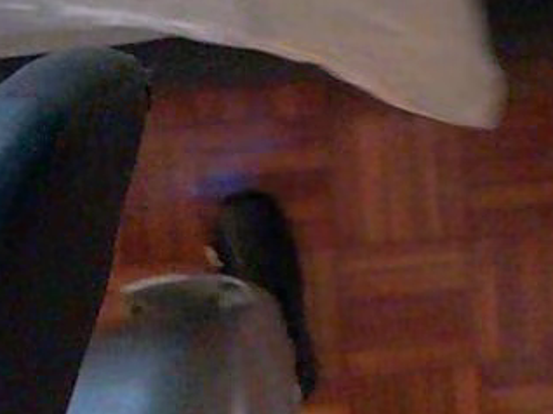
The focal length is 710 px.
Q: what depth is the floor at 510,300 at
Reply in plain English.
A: 69.4 centimeters.
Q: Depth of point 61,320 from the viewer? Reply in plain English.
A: Roughly 8.0 centimeters.
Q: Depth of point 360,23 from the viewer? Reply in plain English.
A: Approximately 20.2 centimeters.
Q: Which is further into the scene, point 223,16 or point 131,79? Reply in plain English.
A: Point 223,16 is the farther one.
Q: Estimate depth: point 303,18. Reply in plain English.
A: I'd say 20.9 centimeters.
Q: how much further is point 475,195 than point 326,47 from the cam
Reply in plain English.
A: By about 46.2 centimeters.
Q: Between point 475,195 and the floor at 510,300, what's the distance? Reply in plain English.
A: I'd say 11.1 centimeters.
